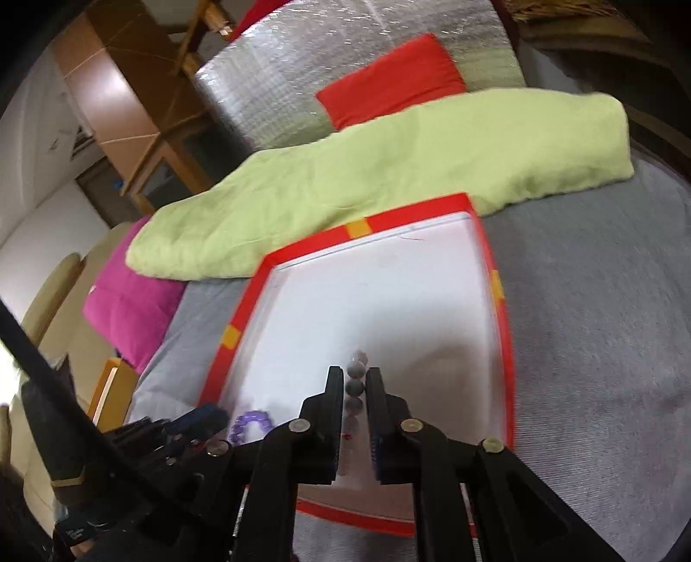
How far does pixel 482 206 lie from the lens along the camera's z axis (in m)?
0.23

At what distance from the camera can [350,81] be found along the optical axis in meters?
0.55

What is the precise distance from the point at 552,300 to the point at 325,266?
23.1cm

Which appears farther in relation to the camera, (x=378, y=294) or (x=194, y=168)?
(x=194, y=168)

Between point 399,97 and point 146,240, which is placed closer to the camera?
point 146,240

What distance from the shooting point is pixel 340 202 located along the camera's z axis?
0.29 meters

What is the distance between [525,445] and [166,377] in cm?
46.3

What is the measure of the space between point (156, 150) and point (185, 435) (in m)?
0.95

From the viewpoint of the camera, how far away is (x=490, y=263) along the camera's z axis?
157 millimetres

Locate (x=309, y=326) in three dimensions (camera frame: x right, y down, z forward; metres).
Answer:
(-0.039, 0.020, 0.248)

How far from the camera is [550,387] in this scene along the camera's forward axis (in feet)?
0.39

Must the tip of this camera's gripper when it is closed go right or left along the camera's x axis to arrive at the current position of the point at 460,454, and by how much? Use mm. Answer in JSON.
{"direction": "right", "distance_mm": 32}

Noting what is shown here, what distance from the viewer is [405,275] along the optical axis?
0.748 feet

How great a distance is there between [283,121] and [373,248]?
0.76 m

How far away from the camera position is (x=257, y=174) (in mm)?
475

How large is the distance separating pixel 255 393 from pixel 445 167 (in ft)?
0.97

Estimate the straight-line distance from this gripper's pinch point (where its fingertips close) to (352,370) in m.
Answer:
0.004

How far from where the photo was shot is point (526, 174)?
0.631 feet

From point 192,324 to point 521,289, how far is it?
18.39 inches

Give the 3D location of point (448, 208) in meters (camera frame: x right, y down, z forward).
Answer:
(0.096, -0.095, 0.237)

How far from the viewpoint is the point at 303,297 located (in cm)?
28.3

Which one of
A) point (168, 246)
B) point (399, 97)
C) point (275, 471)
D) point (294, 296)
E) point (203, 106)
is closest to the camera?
point (275, 471)

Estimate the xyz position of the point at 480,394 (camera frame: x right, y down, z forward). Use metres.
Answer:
(0.076, 0.052, 0.135)

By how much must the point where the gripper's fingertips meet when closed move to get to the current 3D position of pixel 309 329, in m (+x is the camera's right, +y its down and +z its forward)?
(-0.039, -0.014, 0.117)

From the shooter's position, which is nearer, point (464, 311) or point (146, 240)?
point (464, 311)

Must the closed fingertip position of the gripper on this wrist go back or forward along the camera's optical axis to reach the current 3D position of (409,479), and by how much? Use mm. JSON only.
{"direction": "back", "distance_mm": 66}

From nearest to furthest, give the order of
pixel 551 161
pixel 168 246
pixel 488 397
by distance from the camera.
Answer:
pixel 488 397 < pixel 551 161 < pixel 168 246
